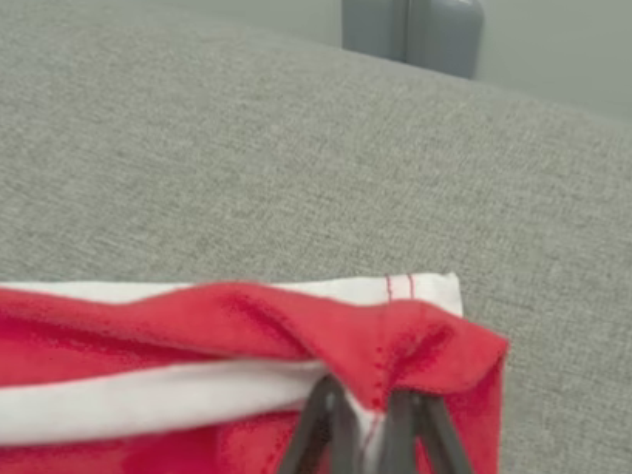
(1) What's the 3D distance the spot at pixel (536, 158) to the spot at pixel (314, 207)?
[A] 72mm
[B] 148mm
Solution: A
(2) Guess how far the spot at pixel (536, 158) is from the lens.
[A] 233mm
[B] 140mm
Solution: A
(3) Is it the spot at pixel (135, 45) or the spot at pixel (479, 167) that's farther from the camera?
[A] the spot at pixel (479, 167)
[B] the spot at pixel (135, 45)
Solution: B
